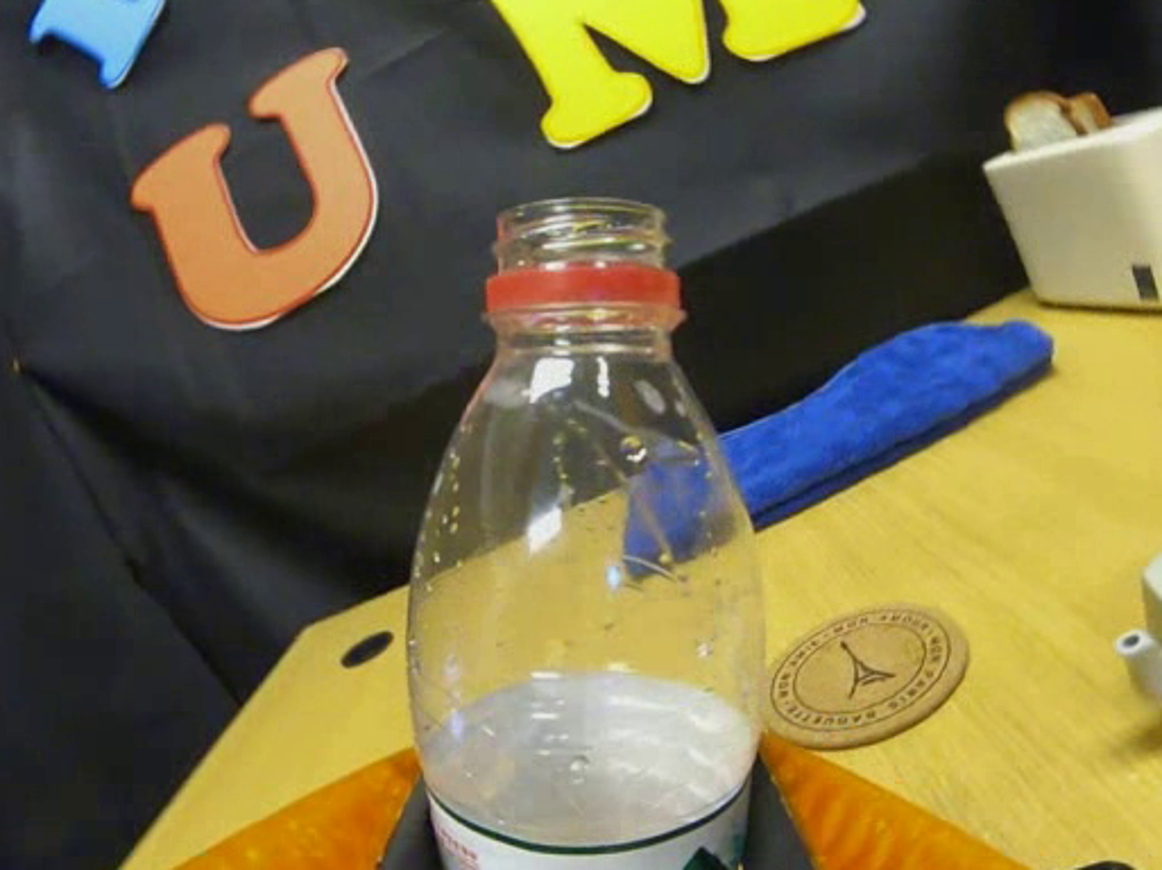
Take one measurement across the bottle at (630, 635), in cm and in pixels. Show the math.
True size ~ 5.3 cm
Endpoints: (409, 647), (761, 628)
Size in pixels = sqrt((761 - 409)**2 + (647 - 628)**2) = 353 px
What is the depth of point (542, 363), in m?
0.10
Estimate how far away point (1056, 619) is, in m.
0.24
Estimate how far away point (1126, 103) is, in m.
0.52
